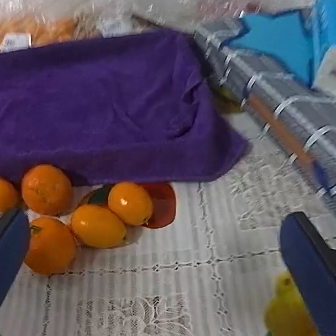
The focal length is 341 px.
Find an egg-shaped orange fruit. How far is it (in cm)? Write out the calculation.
Pixel: (97, 227)
Endpoints: (76, 210), (118, 246)
Size in pixels = sqrt((118 - 76)**2 + (246 - 210)**2) = 55 px
Real size ~ 4.1 cm
Depth = focal length * real size / size in pixels = 341 * 4.1 / 55 = 25.4 cm
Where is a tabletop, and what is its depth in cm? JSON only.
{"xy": [148, 326], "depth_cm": 19.7}
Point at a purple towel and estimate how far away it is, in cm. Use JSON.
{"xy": [60, 99], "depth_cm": 39.0}
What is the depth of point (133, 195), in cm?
25.5
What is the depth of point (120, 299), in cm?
21.4
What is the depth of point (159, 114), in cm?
35.3
